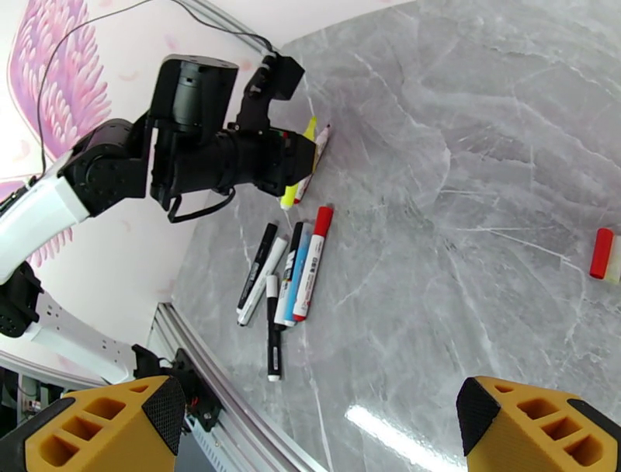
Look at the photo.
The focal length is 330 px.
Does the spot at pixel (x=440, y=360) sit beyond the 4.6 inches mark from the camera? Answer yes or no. yes
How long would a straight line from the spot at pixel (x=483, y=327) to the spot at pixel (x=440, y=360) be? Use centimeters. around 4.9 centimeters
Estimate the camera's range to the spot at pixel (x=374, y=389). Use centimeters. around 29.9 centimeters
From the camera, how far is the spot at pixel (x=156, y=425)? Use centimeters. around 7.1 centimeters
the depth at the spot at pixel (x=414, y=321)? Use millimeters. around 296 millimeters
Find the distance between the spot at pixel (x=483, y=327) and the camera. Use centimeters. around 24.6 centimeters
